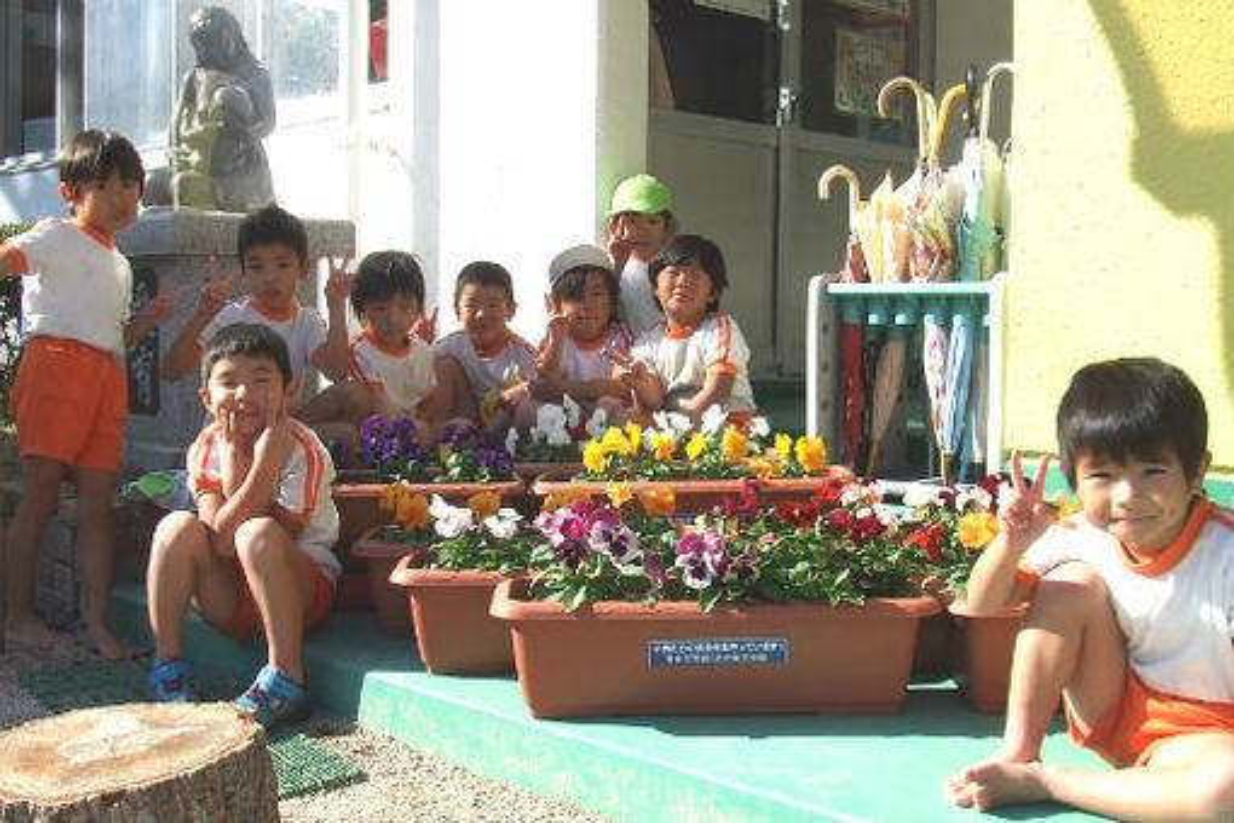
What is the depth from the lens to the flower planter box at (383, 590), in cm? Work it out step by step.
Edges: (392, 527), (387, 634)
Actual size across the line of sight ≈ 28.2 cm
Size in pixels = √((392 − 387)² + (634 − 527)²) = 107 px
Focal length ≈ 1250 px
Distance = focal length × actual size / size in pixels = 1250 × 28.2 / 107 = 329.4 cm
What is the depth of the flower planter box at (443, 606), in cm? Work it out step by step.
Edges: (388, 579), (504, 579)
Actual size across the line of sight ≈ 26.8 cm
Size in pixels = 504 − 388 = 116 px
Distance = focal length × actual size / size in pixels = 1250 × 26.8 / 116 = 288.8 cm
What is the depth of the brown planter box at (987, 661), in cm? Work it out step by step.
Edges: (987, 616), (987, 714)
Actual size across the line of sight ≈ 20.3 cm
Size in pixels = 714 − 616 = 98 px
Distance = focal length × actual size / size in pixels = 1250 × 20.3 / 98 = 258.9 cm
